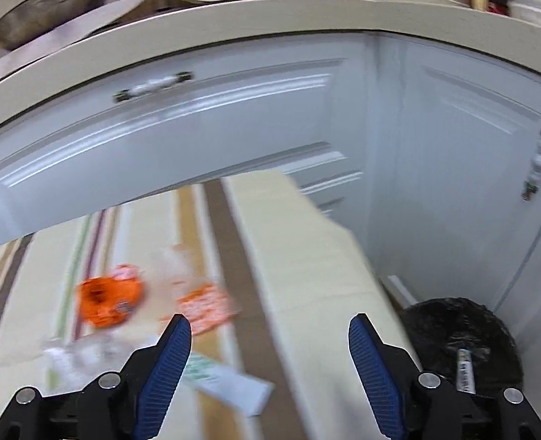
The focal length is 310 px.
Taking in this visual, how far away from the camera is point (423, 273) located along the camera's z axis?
0.625 m

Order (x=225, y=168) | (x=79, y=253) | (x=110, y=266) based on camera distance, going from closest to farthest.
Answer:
(x=110, y=266)
(x=79, y=253)
(x=225, y=168)

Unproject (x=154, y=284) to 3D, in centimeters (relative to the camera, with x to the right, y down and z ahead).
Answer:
(-10.2, 5.5, 25.2)

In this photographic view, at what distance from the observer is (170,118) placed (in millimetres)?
452

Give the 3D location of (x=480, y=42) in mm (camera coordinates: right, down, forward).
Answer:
(281, -247, 292)

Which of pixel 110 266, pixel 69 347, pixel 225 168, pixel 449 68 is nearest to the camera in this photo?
pixel 69 347

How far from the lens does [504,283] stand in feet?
1.324

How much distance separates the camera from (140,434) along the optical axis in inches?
2.30

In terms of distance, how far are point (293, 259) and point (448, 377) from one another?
15.37 inches

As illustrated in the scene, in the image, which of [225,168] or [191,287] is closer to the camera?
[191,287]

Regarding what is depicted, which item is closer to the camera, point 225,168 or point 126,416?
point 126,416

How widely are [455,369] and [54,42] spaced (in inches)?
35.35

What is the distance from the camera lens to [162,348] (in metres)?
0.089

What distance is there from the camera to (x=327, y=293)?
22.6 centimetres

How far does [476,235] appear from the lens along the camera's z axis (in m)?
0.448

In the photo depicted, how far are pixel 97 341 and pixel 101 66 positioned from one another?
36.6cm

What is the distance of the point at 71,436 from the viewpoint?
56 millimetres

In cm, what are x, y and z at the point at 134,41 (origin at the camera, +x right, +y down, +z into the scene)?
(-18.6, -25.2, 34.5)

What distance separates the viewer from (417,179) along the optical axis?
1.851ft

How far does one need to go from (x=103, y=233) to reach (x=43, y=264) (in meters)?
0.090

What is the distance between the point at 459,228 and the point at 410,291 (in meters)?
0.268

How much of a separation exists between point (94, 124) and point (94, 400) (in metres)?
0.455

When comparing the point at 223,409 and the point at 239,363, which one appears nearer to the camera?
the point at 223,409
